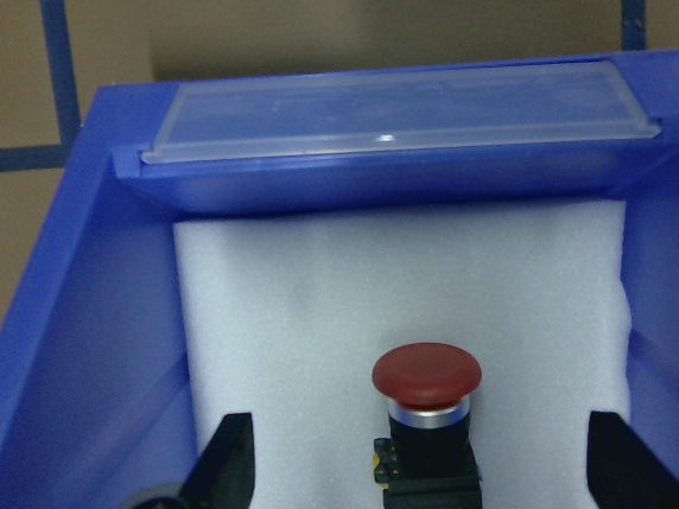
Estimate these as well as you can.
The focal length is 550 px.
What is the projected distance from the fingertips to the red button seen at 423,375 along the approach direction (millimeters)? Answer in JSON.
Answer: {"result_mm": 24}
